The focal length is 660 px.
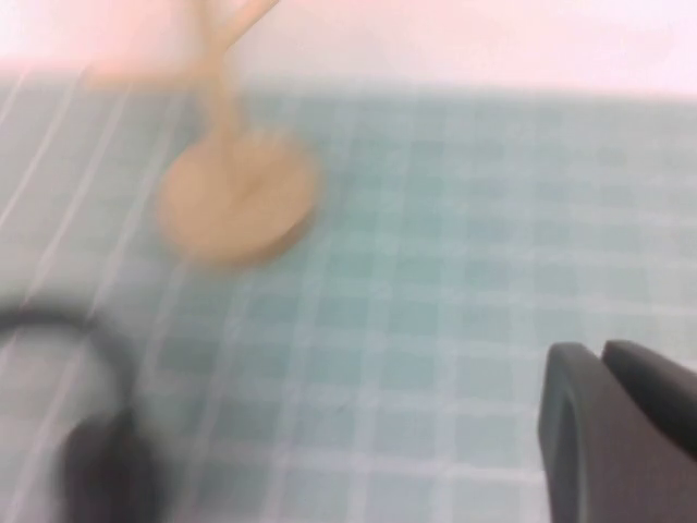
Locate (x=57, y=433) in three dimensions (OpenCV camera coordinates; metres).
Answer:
(-0.152, 0.088, 0.357)

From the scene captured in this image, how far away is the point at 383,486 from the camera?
333mm

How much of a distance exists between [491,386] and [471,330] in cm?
3.7

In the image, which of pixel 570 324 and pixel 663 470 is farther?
pixel 570 324

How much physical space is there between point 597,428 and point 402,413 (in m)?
0.28

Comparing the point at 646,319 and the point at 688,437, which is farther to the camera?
the point at 646,319

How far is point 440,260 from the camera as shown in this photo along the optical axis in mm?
424

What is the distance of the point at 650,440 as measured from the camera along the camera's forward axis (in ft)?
0.26

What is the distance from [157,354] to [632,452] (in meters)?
0.34

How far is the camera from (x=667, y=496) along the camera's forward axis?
0.06m

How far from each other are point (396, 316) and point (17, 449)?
0.22m

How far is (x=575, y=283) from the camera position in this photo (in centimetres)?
41.1

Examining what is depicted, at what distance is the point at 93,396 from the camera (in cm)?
37.2

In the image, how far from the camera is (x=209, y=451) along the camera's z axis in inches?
13.65

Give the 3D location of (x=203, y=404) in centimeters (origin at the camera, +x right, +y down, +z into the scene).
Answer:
(-7.5, 7.5, 36.5)

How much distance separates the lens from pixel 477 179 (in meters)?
0.47

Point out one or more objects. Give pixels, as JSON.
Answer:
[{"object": "headphones", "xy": [104, 459]}]
